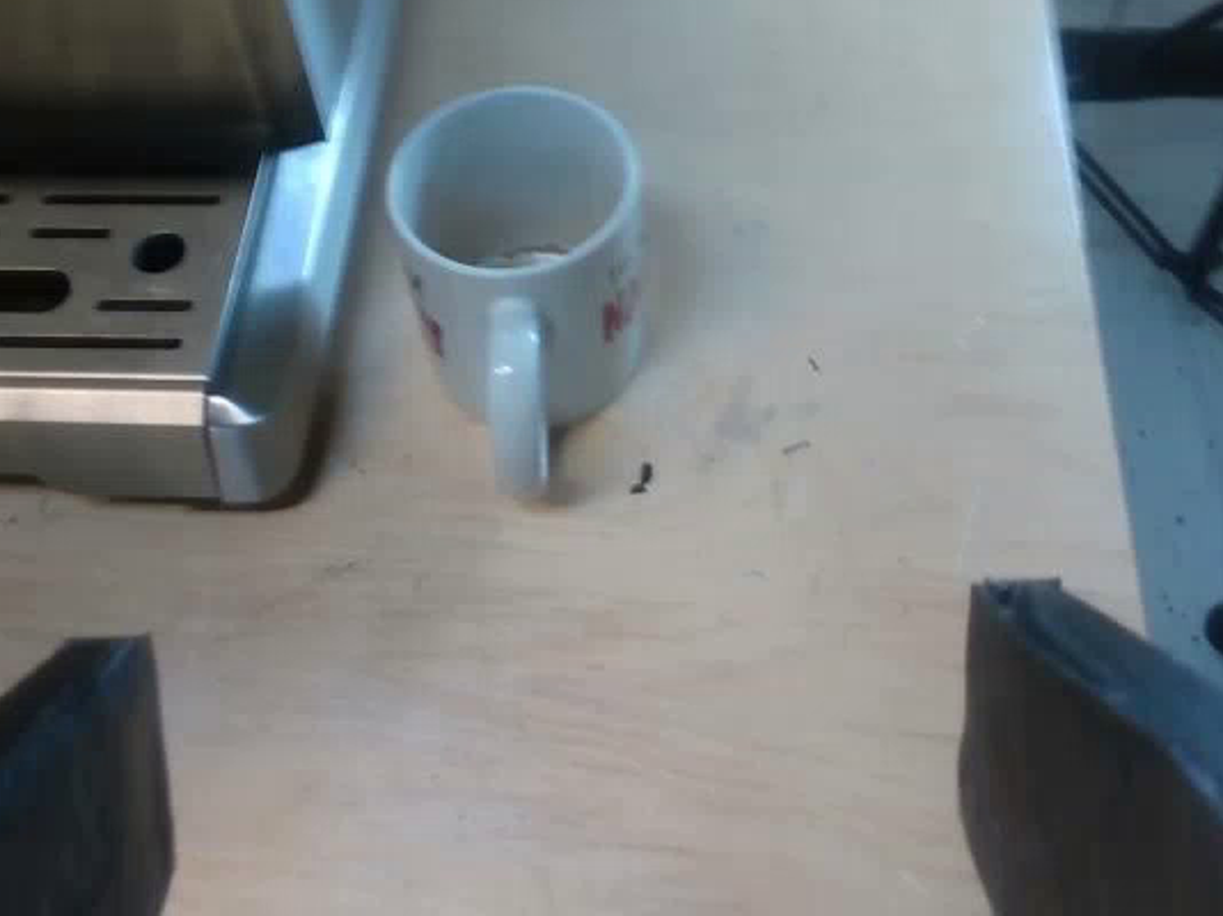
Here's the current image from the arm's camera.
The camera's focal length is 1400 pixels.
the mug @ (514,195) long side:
0.12 m.
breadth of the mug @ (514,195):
0.08 m.
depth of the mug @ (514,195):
0.51 m.
